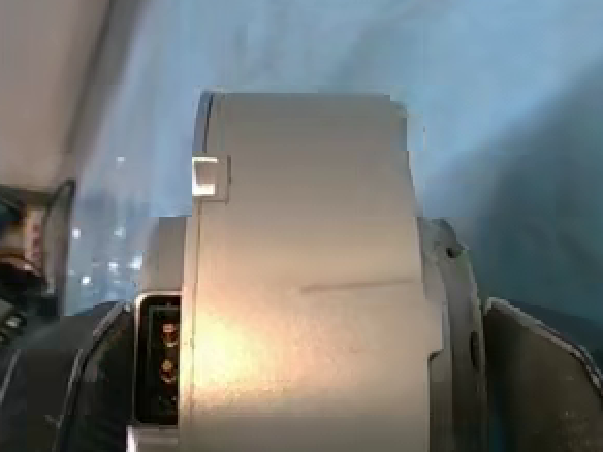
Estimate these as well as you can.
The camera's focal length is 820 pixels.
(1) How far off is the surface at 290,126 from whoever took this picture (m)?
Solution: about 0.104 meters
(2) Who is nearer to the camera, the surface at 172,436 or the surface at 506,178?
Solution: the surface at 172,436
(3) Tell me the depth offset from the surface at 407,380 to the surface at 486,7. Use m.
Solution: about 0.081 meters
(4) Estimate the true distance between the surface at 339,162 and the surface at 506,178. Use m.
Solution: about 0.059 meters
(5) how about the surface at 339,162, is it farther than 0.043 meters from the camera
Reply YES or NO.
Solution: YES
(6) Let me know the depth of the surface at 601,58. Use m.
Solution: about 0.131 meters
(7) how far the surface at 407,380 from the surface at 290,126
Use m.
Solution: about 0.037 meters
